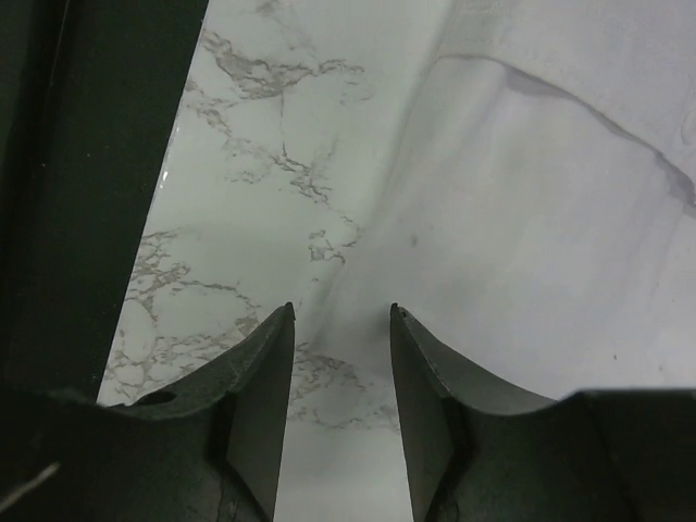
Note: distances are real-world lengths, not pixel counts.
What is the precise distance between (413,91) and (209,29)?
2.84 inches

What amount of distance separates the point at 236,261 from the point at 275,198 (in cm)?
2.7

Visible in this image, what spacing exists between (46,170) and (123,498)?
12.2 cm

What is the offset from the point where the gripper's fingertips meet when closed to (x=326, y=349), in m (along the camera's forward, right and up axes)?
(0.028, -0.006, -0.016)

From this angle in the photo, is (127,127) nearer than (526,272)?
Yes

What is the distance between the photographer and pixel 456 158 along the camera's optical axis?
0.520 feet

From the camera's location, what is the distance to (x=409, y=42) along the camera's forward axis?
0.150m

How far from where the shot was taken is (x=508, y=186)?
16.4cm

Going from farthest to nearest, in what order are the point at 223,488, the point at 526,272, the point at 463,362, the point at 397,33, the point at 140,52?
the point at 526,272 → the point at 397,33 → the point at 140,52 → the point at 463,362 → the point at 223,488

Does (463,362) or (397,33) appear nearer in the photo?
(463,362)

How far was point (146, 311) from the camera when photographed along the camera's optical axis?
0.150 meters

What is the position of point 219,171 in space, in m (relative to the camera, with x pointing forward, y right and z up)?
(0.144, -0.043, 0.031)

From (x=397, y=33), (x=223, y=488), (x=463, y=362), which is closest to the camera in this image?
(x=223, y=488)

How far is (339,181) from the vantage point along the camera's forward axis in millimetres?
157

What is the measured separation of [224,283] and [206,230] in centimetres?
2.1

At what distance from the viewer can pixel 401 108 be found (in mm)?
156

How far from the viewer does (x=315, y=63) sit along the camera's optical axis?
0.143 metres

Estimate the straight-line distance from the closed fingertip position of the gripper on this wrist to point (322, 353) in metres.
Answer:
0.034

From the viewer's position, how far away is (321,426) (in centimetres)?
18.8

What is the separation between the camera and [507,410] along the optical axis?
6.5cm

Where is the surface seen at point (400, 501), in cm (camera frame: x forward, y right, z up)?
(21.8, 2.8, -12.4)

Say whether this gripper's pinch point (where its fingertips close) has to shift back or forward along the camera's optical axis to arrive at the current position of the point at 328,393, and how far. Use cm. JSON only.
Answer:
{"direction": "forward", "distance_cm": 3.5}

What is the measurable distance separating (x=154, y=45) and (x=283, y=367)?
0.343ft

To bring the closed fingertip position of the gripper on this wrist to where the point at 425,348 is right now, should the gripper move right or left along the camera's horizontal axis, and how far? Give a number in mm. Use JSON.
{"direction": "right", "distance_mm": 22}

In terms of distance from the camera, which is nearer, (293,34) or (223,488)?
(223,488)

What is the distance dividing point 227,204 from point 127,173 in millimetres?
33

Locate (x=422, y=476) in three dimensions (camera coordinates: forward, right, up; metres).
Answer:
(0.089, 0.016, -0.045)
